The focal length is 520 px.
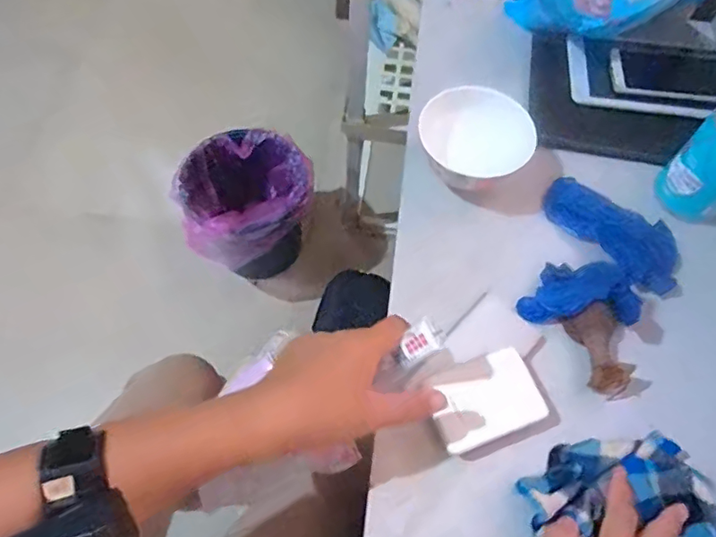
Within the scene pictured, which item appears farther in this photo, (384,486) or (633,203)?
(633,203)

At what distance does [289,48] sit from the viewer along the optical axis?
1788 mm

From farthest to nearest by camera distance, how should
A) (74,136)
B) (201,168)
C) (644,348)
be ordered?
1. (74,136)
2. (201,168)
3. (644,348)

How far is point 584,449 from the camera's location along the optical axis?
1.464 feet

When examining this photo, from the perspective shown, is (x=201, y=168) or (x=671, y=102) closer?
(x=671, y=102)

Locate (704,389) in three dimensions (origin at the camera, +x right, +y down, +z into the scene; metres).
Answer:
(0.320, 0.112, 0.482)

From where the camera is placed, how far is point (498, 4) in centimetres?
71.6

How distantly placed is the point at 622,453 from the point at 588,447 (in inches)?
1.06

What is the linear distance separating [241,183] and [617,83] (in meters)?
0.730

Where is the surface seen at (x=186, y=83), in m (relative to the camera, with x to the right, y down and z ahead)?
(-0.689, -0.743, 2.105)

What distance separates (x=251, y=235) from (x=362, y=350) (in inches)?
27.33

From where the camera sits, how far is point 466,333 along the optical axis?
0.495m

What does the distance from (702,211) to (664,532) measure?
12.64 inches

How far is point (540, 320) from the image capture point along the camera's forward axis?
0.501 meters

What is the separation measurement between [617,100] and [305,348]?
1.639ft

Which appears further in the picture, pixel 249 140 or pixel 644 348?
pixel 249 140

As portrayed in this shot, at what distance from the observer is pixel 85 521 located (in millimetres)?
297

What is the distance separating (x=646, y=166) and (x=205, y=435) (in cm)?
54.5

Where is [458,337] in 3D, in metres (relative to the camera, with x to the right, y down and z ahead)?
(0.095, 0.065, 0.493)

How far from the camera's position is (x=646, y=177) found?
0.589 m

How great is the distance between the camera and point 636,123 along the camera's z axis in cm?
61.7

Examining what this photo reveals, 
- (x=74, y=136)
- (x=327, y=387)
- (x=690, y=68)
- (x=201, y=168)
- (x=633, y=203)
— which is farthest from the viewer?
(x=74, y=136)

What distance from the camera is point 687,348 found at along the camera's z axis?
50.2cm
